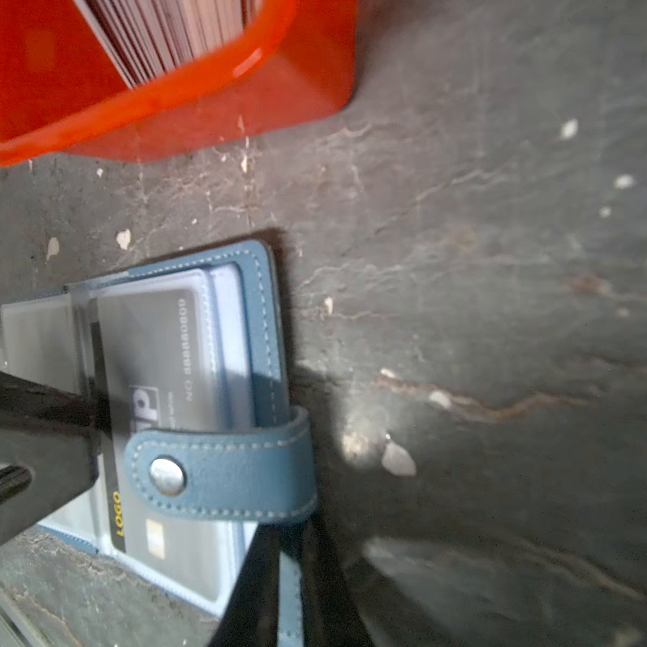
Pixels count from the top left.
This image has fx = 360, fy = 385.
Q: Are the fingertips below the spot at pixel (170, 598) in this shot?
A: no
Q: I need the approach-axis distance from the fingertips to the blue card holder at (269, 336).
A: 0.019 metres
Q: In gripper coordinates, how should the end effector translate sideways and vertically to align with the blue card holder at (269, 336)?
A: left 0.005 metres, up 0.044 metres
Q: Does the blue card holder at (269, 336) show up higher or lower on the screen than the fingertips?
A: higher
